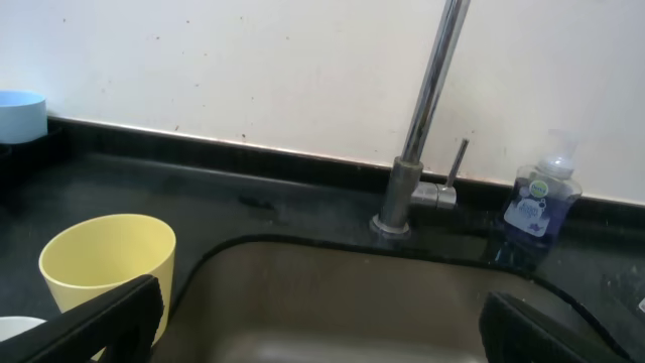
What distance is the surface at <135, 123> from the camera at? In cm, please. about 48.1 centimeters
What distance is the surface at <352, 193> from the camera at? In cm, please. about 49.5 centimeters
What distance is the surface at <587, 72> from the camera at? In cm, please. about 44.8 centimeters
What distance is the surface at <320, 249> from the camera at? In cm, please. about 37.5 centimeters
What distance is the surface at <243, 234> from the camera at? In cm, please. about 37.6 centimeters
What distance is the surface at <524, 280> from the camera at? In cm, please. about 39.3 centimeters
